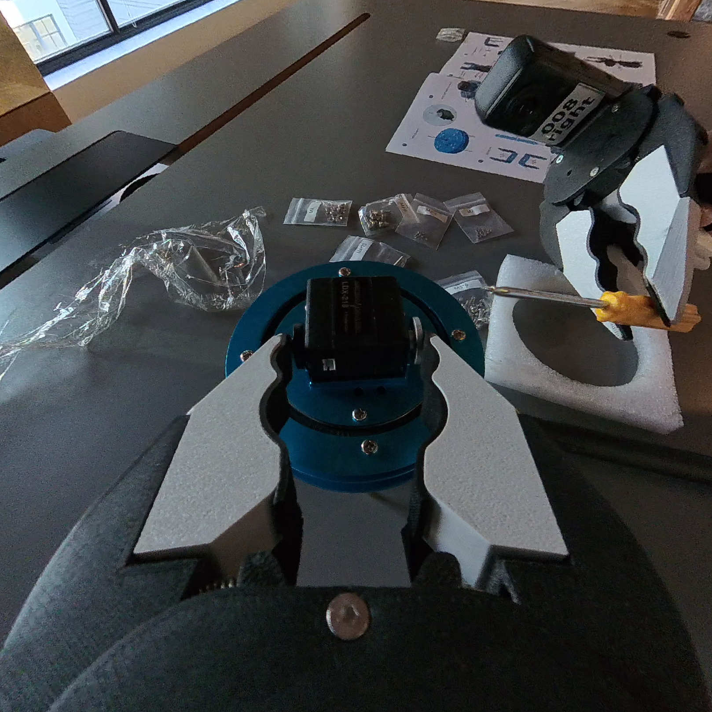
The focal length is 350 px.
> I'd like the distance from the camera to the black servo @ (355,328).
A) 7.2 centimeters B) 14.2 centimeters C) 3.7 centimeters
B
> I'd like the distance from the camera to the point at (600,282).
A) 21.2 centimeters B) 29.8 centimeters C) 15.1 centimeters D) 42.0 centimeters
A
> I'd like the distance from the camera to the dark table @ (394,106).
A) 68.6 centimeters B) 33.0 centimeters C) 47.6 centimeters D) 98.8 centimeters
C
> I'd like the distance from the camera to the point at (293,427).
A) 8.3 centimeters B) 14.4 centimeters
B
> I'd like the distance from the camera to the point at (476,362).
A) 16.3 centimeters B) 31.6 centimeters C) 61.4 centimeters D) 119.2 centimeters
A
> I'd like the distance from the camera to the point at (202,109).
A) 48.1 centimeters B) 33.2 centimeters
A
